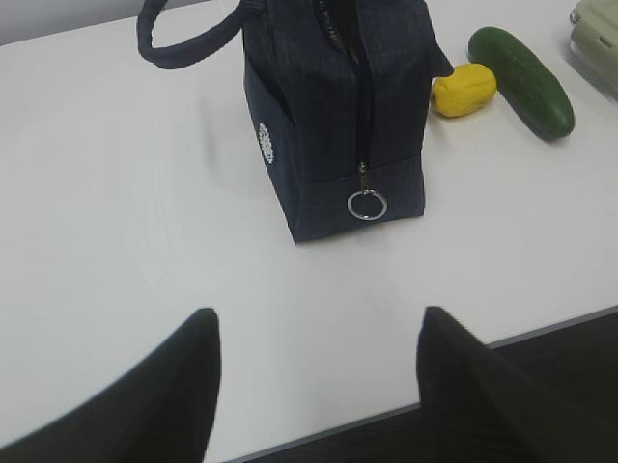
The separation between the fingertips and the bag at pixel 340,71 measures 22.3 centimetres.
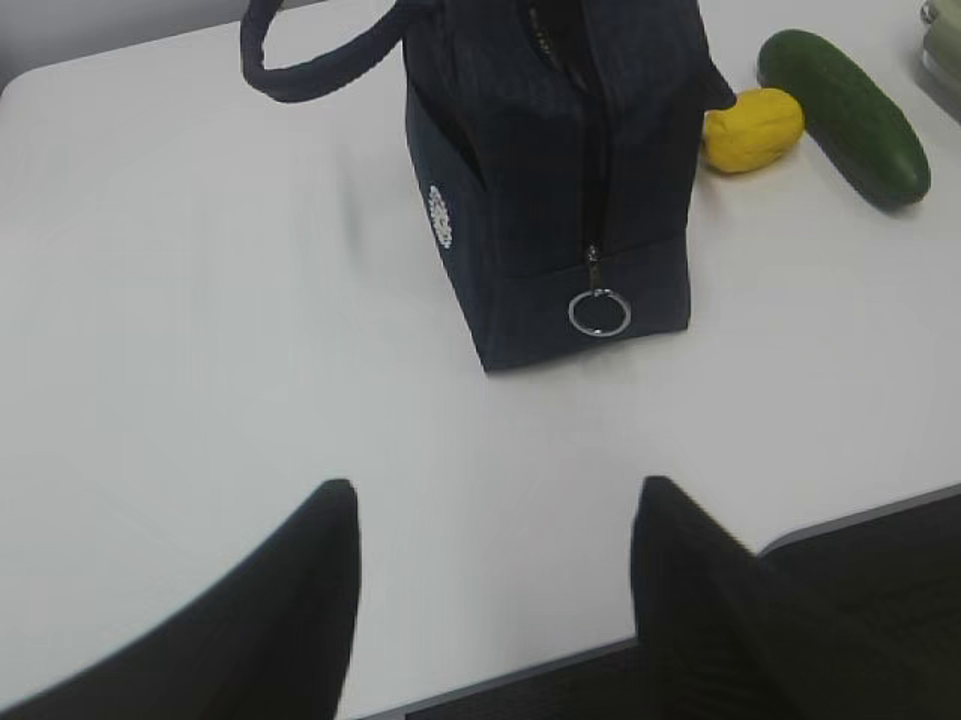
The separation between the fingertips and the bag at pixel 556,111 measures 22.1 centimetres.
